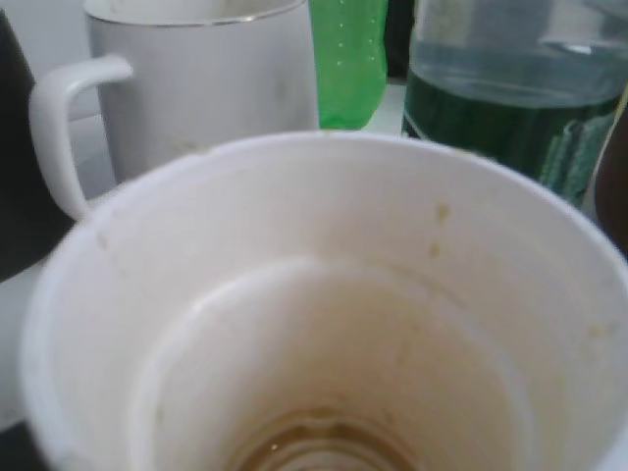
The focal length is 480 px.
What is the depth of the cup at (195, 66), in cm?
16.4
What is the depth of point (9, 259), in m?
0.179
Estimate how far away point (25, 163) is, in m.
0.177
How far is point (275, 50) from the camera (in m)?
0.166
